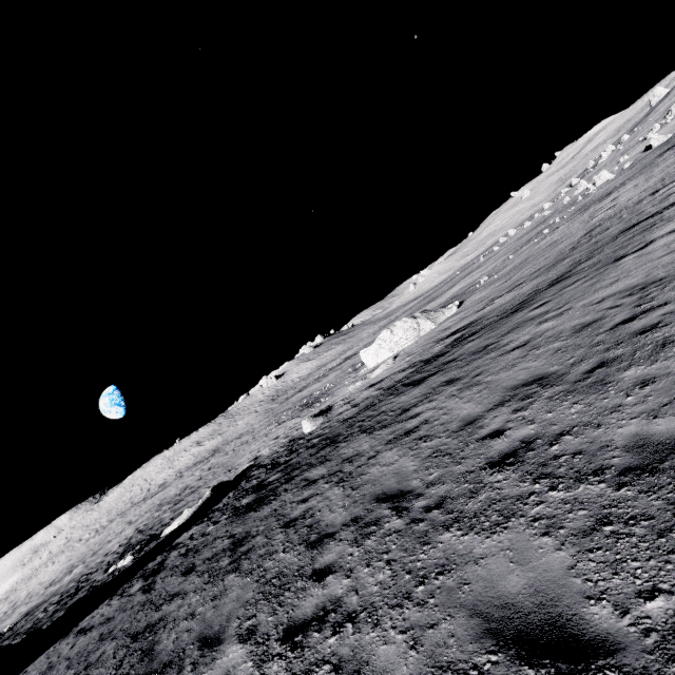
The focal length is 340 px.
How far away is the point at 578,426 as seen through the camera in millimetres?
5273

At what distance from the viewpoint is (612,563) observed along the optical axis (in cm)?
313

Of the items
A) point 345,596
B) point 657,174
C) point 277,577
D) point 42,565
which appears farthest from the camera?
point 42,565

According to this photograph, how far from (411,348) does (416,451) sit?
58.4 feet

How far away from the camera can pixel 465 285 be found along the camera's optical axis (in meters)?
43.5

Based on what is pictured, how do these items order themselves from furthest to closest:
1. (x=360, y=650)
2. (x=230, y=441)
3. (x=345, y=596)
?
(x=230, y=441) → (x=345, y=596) → (x=360, y=650)

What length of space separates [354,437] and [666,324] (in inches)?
370

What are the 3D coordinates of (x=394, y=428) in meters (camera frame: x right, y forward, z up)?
(1.84, 10.80, -2.92)

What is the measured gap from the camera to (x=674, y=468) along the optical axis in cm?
363

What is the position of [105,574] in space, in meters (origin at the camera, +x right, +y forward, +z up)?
(-13.23, 19.28, -13.53)

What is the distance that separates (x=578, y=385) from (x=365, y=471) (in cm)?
535

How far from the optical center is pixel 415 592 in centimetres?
421

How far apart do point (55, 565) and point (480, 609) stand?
258ft

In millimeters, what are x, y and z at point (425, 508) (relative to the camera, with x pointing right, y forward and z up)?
(1504, 5766, -2928)

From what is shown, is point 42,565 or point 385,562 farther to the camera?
point 42,565

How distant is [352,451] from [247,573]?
465 cm

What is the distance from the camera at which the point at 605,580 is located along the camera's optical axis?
303cm

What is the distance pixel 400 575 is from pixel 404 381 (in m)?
12.4

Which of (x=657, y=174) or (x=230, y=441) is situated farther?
(x=230, y=441)

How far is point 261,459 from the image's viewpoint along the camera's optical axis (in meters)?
23.9

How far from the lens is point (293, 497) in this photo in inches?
420

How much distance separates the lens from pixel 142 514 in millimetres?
43375

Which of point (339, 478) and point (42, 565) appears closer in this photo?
point (339, 478)
